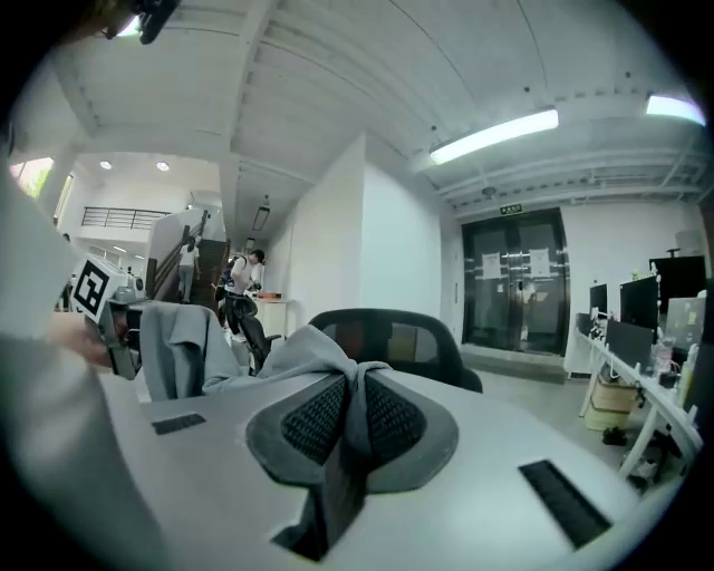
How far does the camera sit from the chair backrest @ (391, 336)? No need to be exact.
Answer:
roughly 0.3 m
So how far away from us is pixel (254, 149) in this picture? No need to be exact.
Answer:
roughly 1.6 m
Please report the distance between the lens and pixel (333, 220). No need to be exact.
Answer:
roughly 1.7 m
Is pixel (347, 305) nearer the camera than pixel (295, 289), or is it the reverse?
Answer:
pixel (347, 305)
